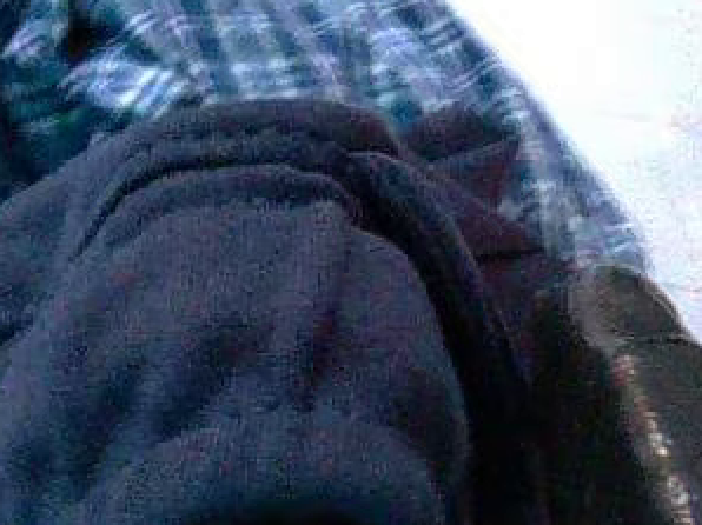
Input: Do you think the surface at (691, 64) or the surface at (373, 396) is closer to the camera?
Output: the surface at (373, 396)
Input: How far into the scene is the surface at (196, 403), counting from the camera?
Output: 3 inches
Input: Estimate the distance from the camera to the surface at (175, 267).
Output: 3 inches
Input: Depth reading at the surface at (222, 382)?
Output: 3 inches
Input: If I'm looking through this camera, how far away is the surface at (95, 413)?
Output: 3 inches
